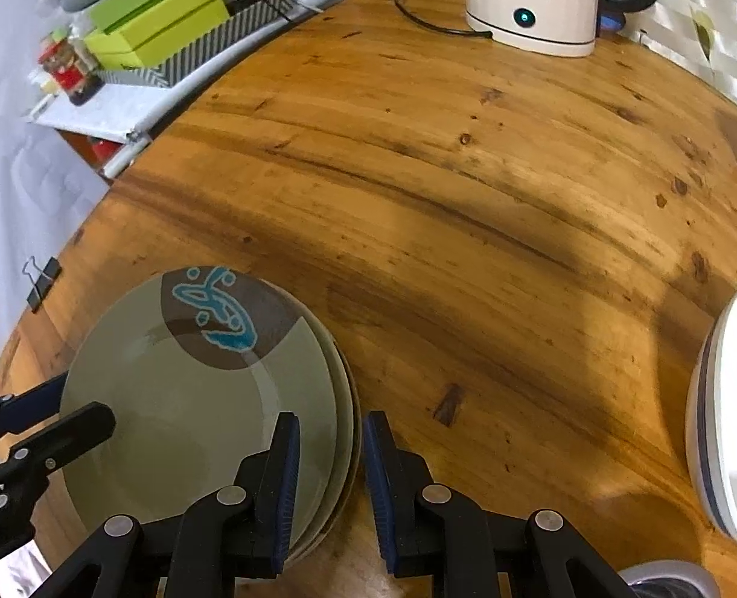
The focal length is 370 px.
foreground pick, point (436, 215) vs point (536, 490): point (536, 490)
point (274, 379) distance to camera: 5.2 inches
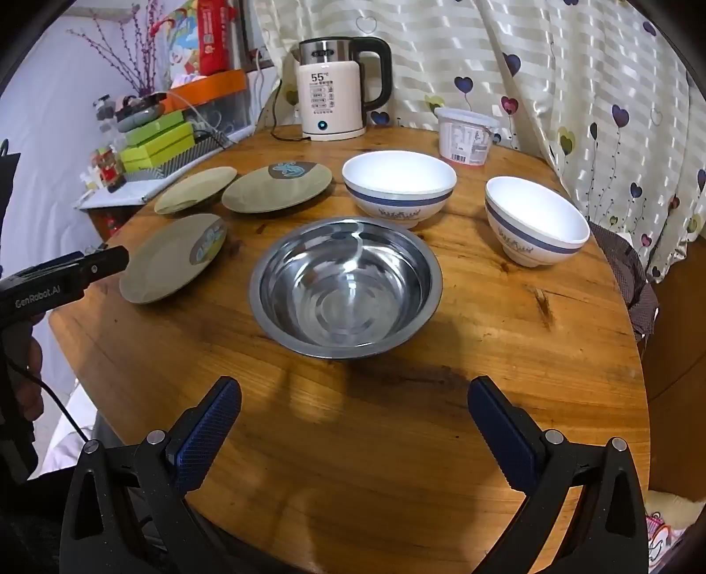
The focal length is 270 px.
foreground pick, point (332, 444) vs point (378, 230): point (332, 444)
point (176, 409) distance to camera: 6.1 inches
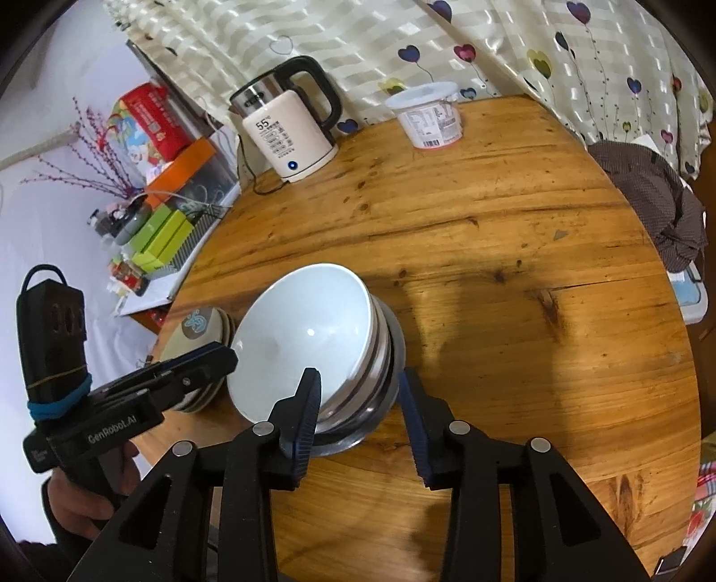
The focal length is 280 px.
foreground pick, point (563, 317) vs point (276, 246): point (563, 317)
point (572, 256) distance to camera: 7.0 inches
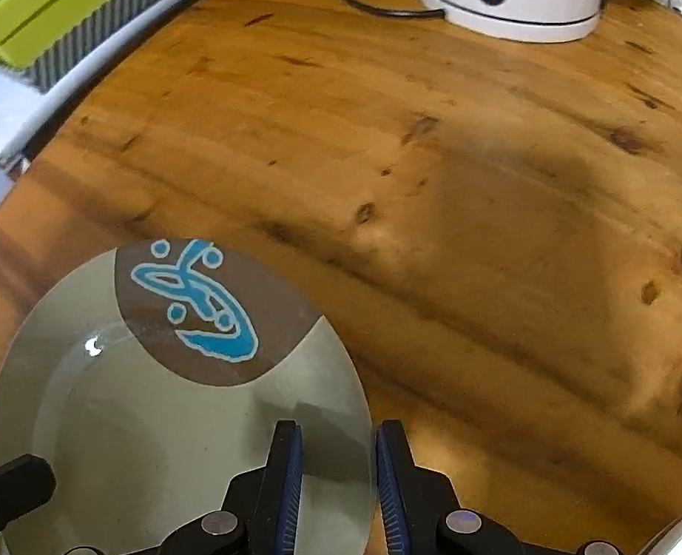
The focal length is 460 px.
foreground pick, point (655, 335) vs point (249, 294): point (249, 294)
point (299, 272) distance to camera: 8.2 inches
